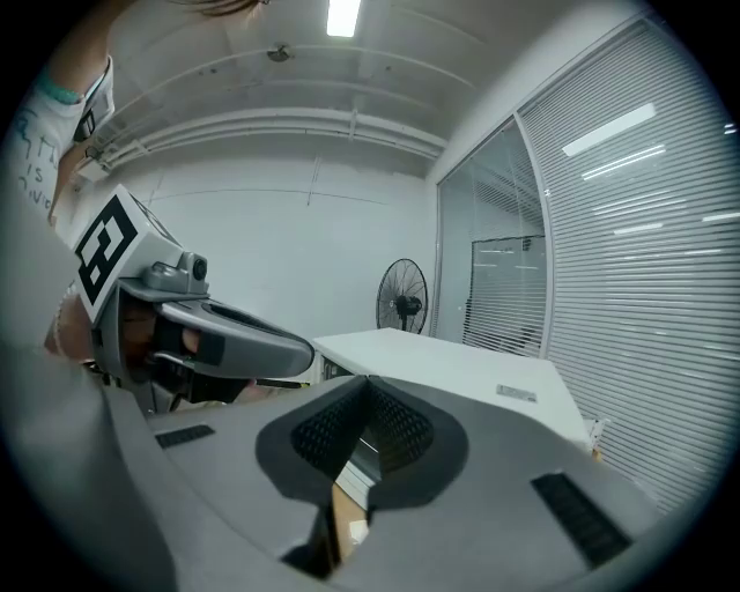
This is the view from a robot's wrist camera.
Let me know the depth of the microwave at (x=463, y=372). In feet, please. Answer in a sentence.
The estimated depth of the microwave at (x=463, y=372) from the camera is 0.7 feet.

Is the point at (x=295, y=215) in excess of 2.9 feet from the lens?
yes

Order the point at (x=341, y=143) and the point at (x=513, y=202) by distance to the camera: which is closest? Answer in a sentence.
In the depth comparison of the point at (x=341, y=143) and the point at (x=513, y=202), the closer one is the point at (x=513, y=202).

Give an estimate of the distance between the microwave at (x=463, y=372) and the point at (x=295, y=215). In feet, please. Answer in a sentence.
The direct distance between the microwave at (x=463, y=372) and the point at (x=295, y=215) works out to 6.3 feet.

